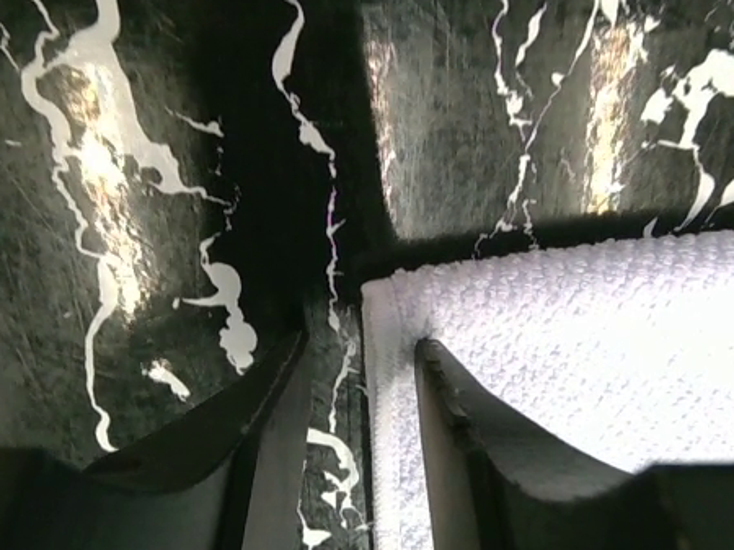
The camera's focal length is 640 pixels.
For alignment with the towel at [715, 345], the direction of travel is right.
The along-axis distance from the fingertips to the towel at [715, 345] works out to 1.0 cm.
